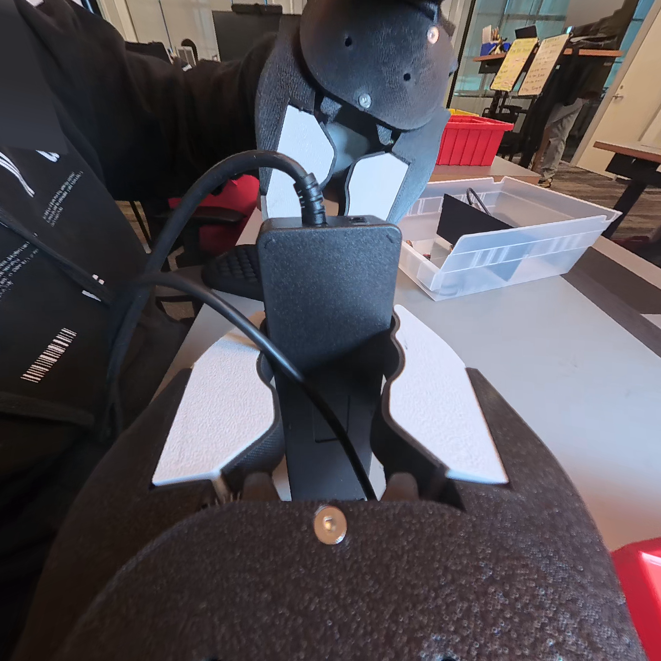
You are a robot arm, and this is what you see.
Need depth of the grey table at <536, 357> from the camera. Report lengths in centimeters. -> 31.9
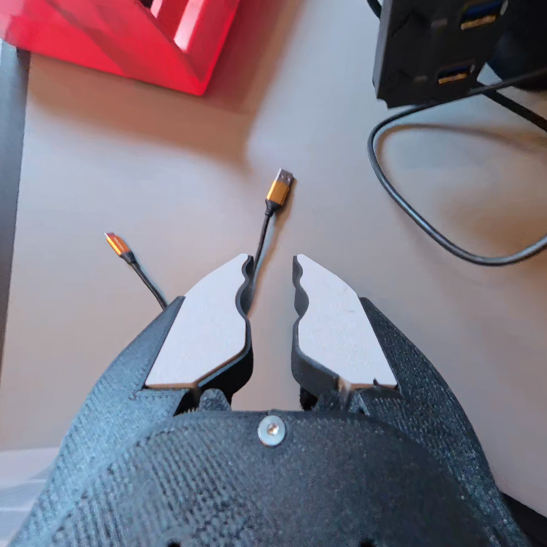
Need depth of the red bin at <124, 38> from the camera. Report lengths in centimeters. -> 17.0
